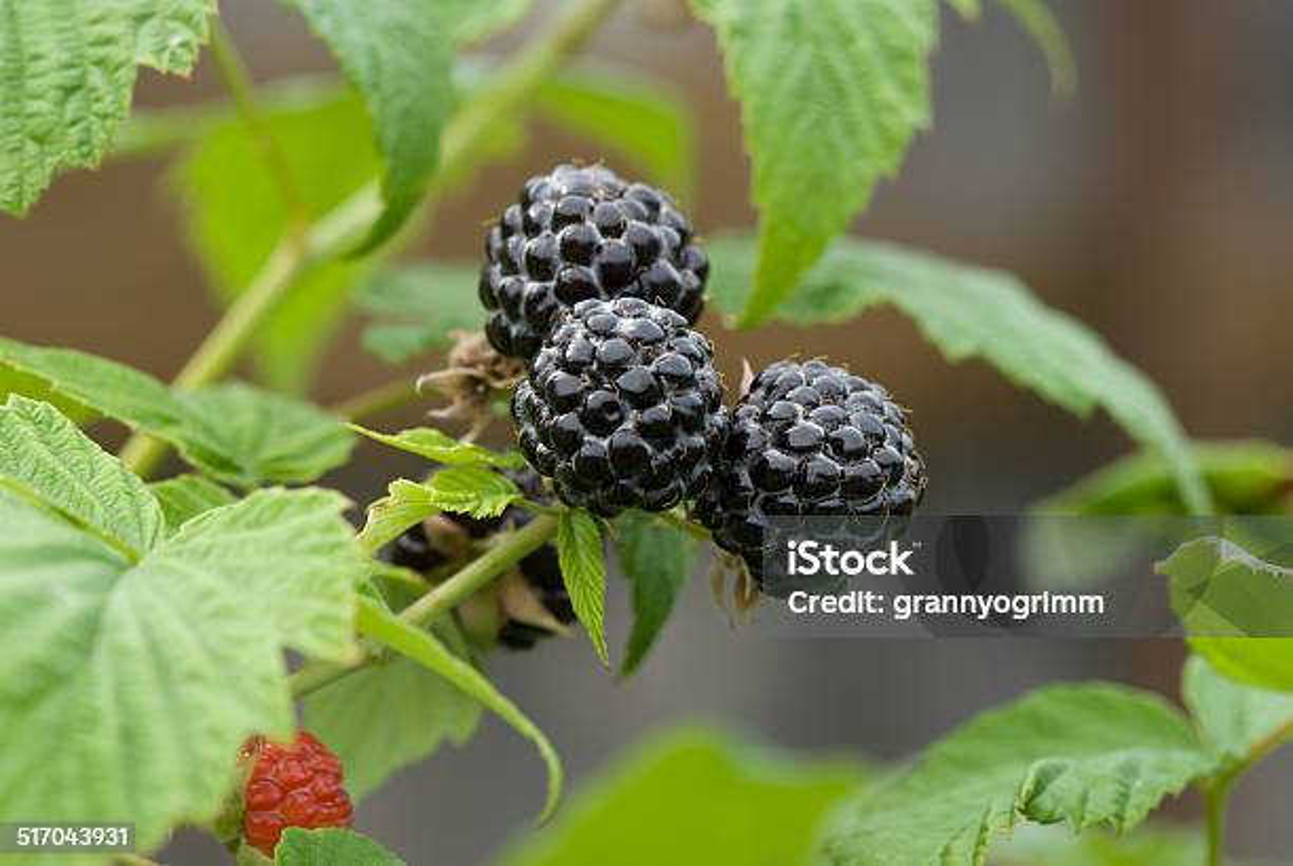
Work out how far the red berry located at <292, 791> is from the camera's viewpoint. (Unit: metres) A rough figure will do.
About 0.18 metres.
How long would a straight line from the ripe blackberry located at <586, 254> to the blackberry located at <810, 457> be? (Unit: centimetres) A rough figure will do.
roughly 2 centimetres
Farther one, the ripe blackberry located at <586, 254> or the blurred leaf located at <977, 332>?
The blurred leaf is the more distant one.
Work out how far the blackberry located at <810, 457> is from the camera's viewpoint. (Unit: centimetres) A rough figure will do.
Roughly 18 centimetres.
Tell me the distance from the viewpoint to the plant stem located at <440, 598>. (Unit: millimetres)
174 millimetres from the camera.
